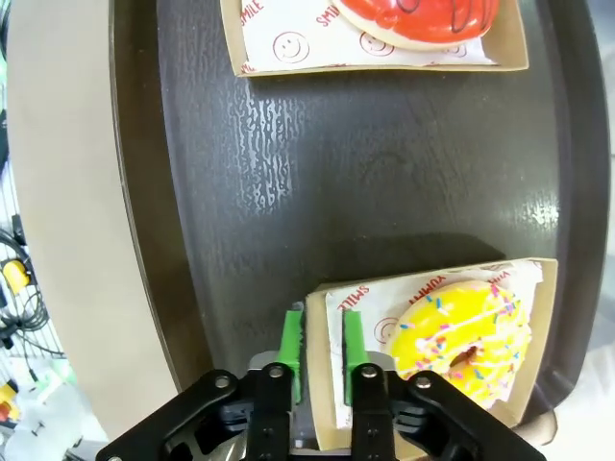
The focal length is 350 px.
Looking through the camera, the surface at (113, 214) is about 15.0in away.
The straight-line distance between the surface at (102, 248) and the surface at (17, 327) is 16.5in.
When the surface at (29, 345) and the surface at (106, 125) are compared by camera distance, the farther is the surface at (29, 345).
As the crow flies, the surface at (113, 214) to the surface at (29, 345) is 19.5in.
Relative to the camera, the surface at (102, 248) sits at a depth of 15.4in.
Depth-wise, of the surface at (17, 327) and the surface at (216, 20), the nearer is the surface at (216, 20).
In camera coordinates, the surface at (179, 112) has a depth of 13.6in.
